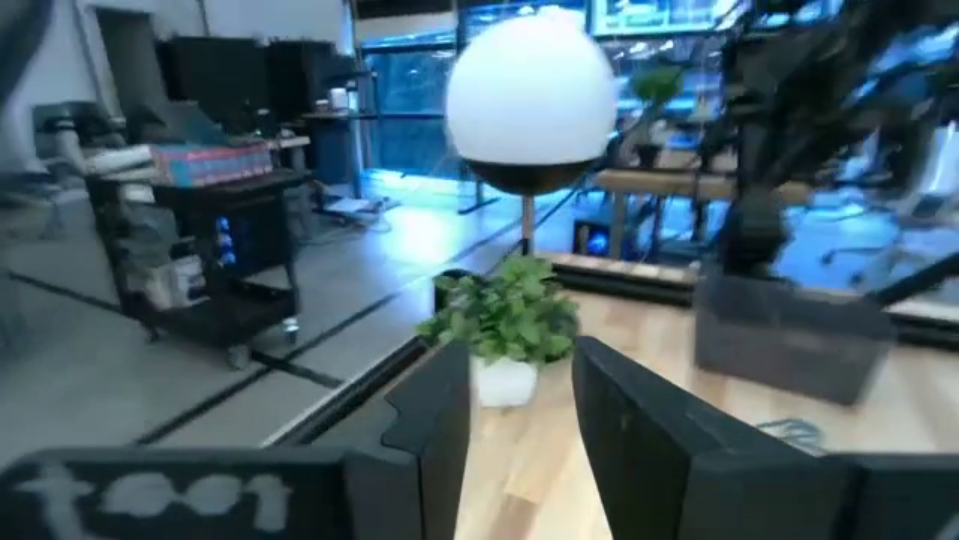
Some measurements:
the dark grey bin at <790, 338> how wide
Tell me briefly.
Looks like 12.5 centimetres.
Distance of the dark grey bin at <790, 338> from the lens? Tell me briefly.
Roughly 53.0 centimetres from the viewpoint.
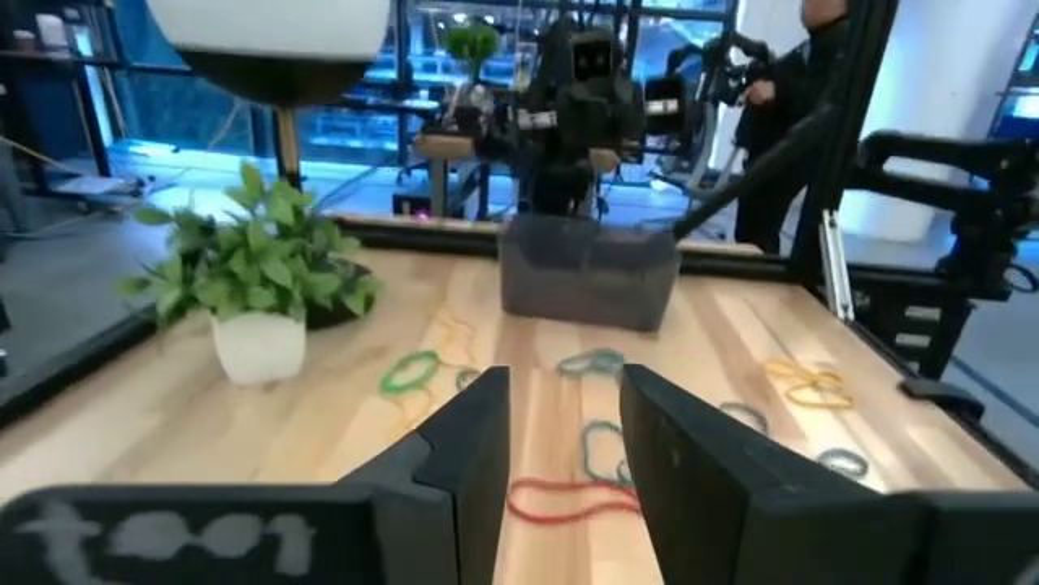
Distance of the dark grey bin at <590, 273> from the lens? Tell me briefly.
Roughly 55.0 centimetres from the viewpoint.
